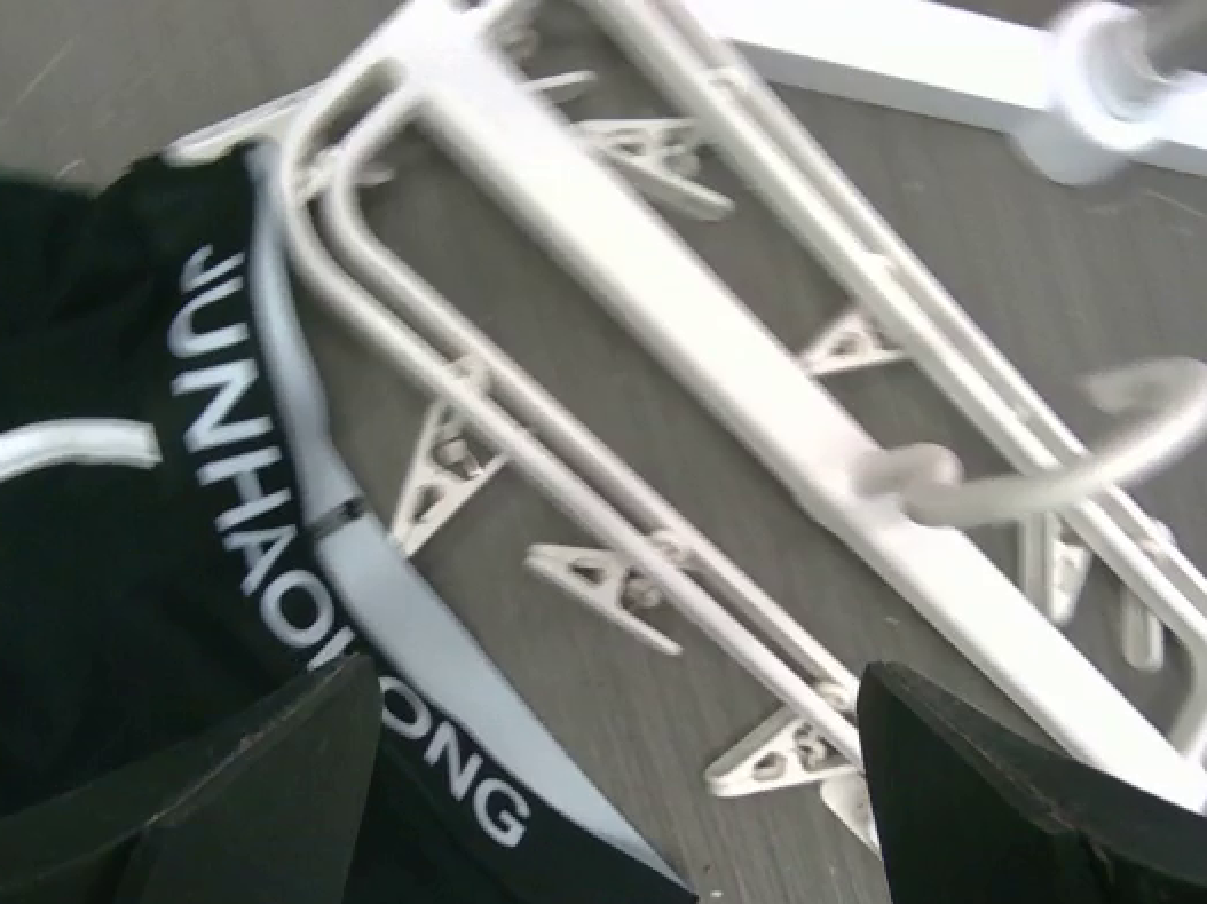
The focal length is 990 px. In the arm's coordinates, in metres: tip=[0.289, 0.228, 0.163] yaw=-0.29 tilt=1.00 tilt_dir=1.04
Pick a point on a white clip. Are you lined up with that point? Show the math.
White clip: pixel (647, 147)
Spot straight below the gripper: (445, 664)
Gap right in the picture ≈ 0.058 m
Gap up in the picture ≈ 0.158 m
Picture right, in the arm's axes = (cos(yaw), sin(yaw)) = (cos(-0.29), sin(-0.29)) = (0.958, -0.286)
Picture up, in the arm's axes = (-sin(yaw), cos(yaw)) = (0.286, 0.958)
Move = gap right × picture right + gap up × picture up = 0.058 × (0.958, -0.286) + 0.158 × (0.286, 0.958) = (0.101, 0.135) m
Goal = tip + move = (0.289, 0.228) + (0.101, 0.135) = (0.390, 0.363) m
Distance to move = √(0.101² + 0.135²) = 0.169 m
Lined up (within 0.02 m)? 0.169 ≥ 0.02, so no
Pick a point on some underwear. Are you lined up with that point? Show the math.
Underwear: pixel (33, 543)
Spot straight below the gripper: (445, 664)
Gap right in the picture ≈ -0.104 m
Gap up in the picture ≈ 0.031 m
Picture right, in the arm's axes = (cos(yaw), sin(yaw)) = (cos(-0.29), sin(-0.29)) = (0.958, -0.286)
Picture up, in the arm's axes = (-sin(yaw), cos(yaw)) = (0.286, 0.958)
Move = gap right × picture right + gap up × picture up = -0.104 × (0.958, -0.286) + 0.031 × (0.286, 0.958) = (-0.091, 0.059) m
Goal = tip + move = (0.289, 0.228) + (-0.091, 0.059) = (0.198, 0.287) m
Distance to move = √((-0.091)² + 0.059²) = 0.108 m
Lined up (within 0.02 m)? 0.108 ≥ 0.02, so no
